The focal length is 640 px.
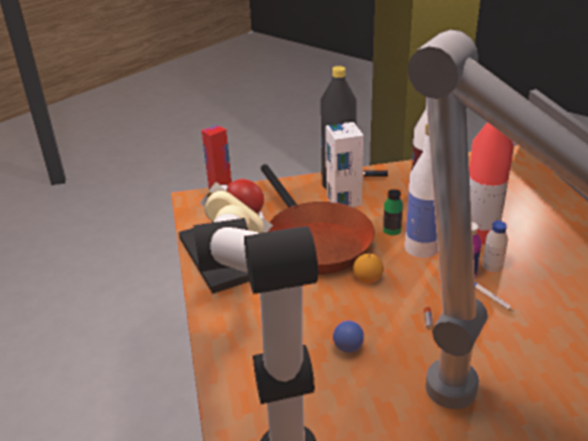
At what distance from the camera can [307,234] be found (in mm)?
712

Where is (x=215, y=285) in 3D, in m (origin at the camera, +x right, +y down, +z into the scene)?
(-0.155, 0.129, 1.299)

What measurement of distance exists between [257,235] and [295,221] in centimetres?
77.5

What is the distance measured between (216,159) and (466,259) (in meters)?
0.764

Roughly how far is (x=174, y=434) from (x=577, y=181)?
1.778 meters

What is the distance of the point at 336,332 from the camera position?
113.8 centimetres

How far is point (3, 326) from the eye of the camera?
104.53 inches

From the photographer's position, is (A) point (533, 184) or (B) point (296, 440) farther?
(A) point (533, 184)

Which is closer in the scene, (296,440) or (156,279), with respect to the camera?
(296,440)

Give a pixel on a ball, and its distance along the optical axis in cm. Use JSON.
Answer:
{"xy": [347, 336], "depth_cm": 112.3}

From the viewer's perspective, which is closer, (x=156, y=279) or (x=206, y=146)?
(x=206, y=146)

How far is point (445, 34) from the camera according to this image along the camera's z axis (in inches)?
30.91

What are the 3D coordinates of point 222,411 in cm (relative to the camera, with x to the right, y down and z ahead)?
(-11.5, 31.1, 106.5)

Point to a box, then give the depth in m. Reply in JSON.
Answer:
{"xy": [345, 164], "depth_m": 1.483}

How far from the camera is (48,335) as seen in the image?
260.1 centimetres

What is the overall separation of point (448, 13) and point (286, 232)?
82.37 inches

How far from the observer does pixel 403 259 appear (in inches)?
54.21

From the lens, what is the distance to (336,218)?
4.891 ft

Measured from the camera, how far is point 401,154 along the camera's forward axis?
9.357ft

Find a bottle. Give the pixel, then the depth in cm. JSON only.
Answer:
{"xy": [489, 177], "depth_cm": 131.2}
